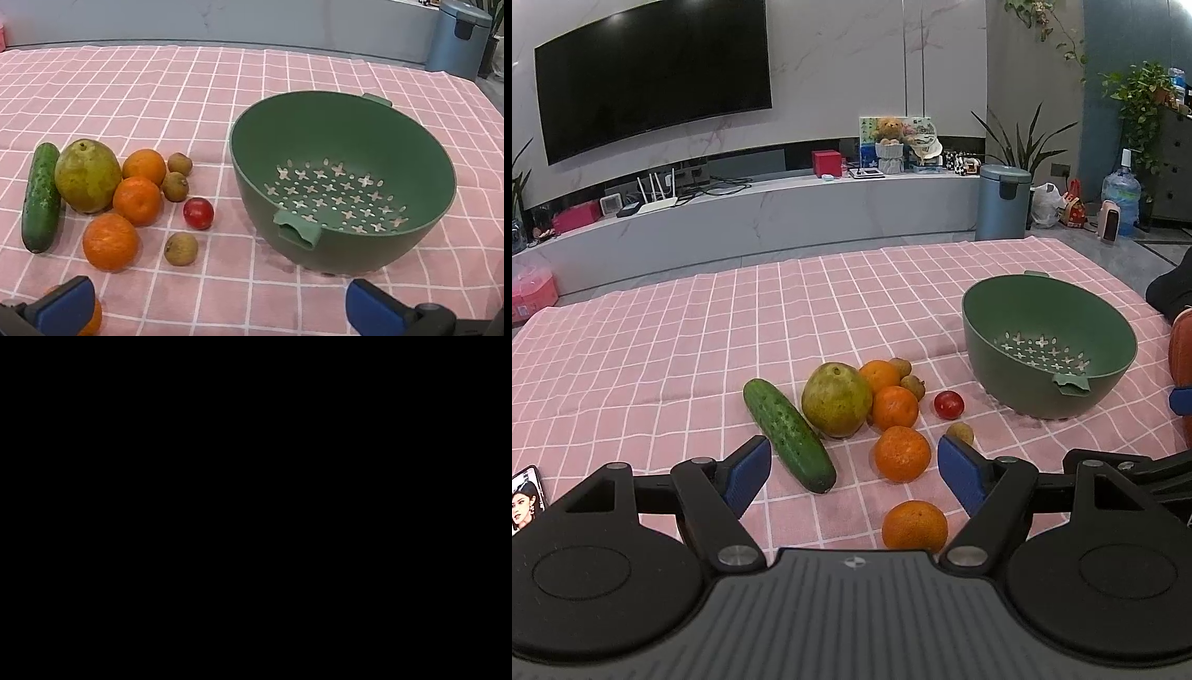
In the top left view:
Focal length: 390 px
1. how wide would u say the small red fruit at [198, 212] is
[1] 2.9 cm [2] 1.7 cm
[1] 2.9 cm
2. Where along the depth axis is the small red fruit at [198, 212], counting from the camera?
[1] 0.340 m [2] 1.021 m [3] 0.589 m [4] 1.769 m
[1] 0.340 m
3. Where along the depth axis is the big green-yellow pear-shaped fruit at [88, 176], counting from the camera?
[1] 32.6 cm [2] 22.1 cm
[1] 32.6 cm
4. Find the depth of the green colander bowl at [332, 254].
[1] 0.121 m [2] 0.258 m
[2] 0.258 m
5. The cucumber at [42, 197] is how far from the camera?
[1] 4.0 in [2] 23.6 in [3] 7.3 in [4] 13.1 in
[4] 13.1 in
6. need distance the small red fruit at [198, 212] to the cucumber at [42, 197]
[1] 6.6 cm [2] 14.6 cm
[2] 14.6 cm
